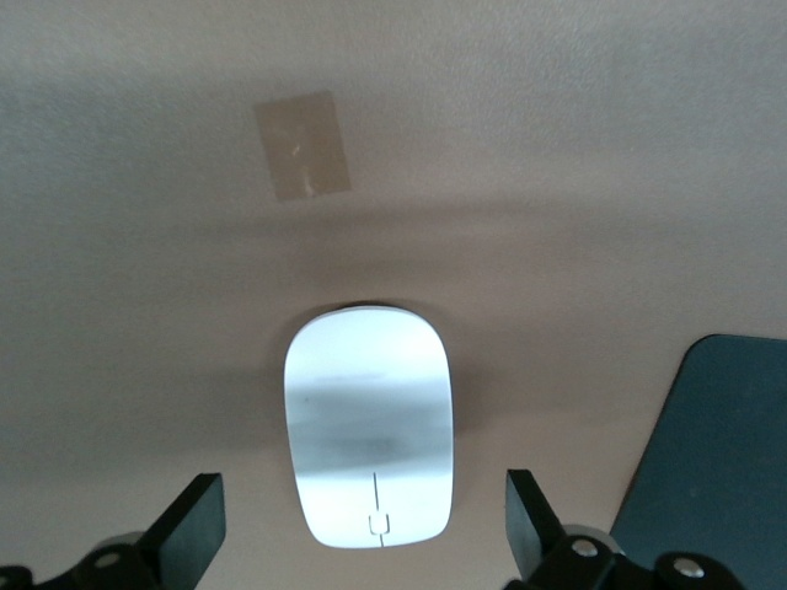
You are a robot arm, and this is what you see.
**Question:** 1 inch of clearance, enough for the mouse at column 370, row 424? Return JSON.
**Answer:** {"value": false}

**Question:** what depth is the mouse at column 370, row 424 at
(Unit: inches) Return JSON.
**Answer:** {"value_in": 6.8}

